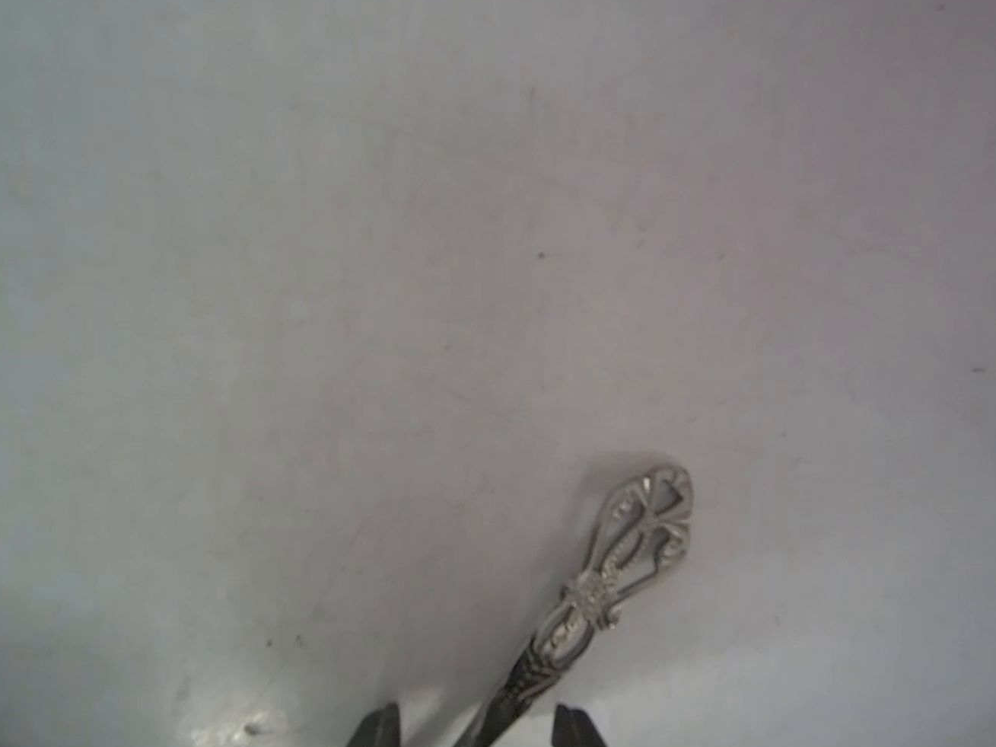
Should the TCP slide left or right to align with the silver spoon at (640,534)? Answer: right
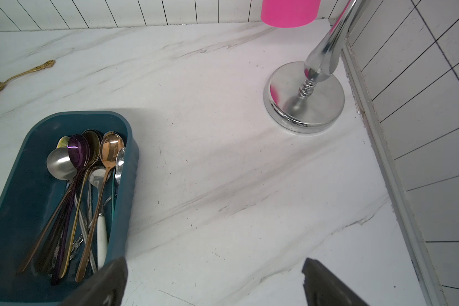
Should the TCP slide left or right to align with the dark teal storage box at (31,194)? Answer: left
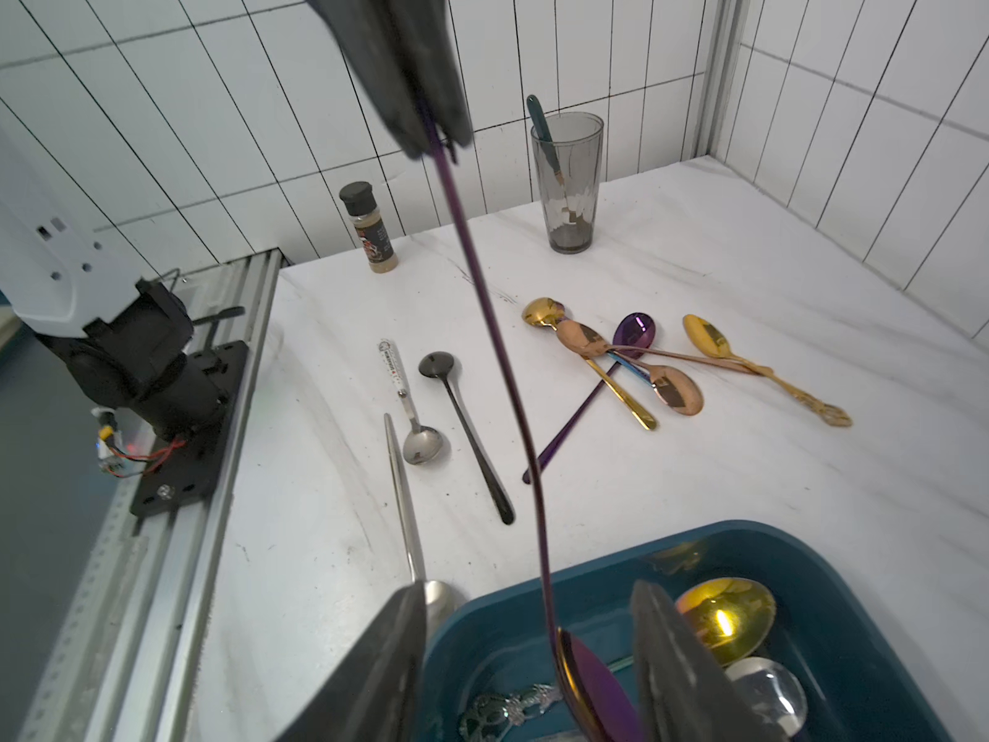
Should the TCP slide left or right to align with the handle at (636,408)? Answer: right
